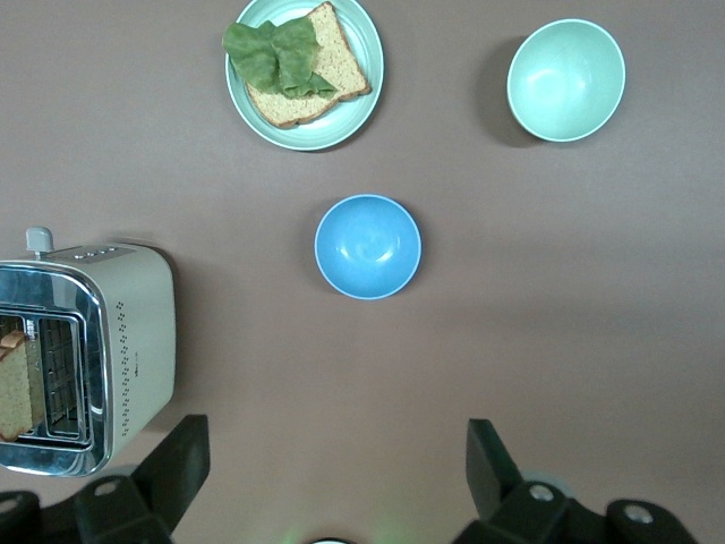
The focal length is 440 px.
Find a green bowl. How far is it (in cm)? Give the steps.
Pixel: (564, 85)
Edges: (508, 80), (624, 80)
Size in pixels = 624 - 508 = 116 px
Actual size ≈ 13.3 cm
Depth = focal length * actual size / size in pixels = 440 * 13.3 / 116 = 50.4 cm
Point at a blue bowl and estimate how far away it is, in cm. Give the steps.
Pixel: (368, 237)
Edges: (315, 247), (420, 247)
Size in pixels = 420 - 315 = 105 px
Actual size ≈ 13.9 cm
Depth = focal length * actual size / size in pixels = 440 * 13.9 / 105 = 58.2 cm
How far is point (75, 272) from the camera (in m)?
0.46
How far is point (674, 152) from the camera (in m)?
0.57
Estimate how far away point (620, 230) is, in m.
0.59
